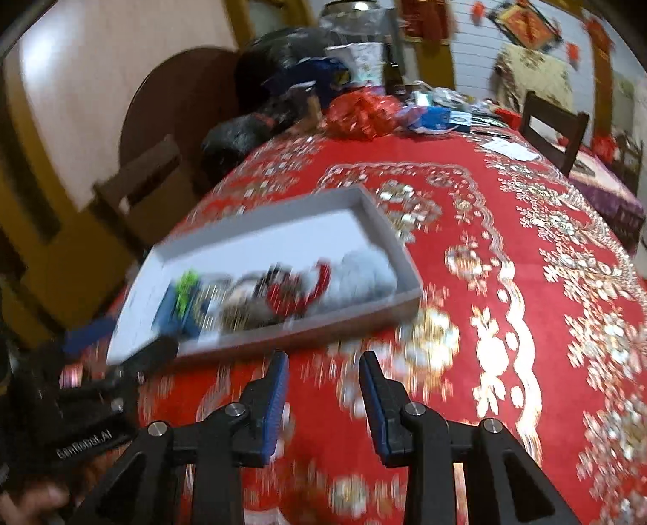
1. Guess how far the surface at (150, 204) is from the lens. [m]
Roughly 0.734 m.
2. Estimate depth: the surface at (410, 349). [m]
Close to 0.201 m.
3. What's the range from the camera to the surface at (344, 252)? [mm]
Maybe 306 mm.
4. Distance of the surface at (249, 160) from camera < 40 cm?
no
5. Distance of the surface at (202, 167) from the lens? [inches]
It's 37.8 in away.
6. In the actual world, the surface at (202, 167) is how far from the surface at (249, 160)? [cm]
My estimate is 39.7 cm.
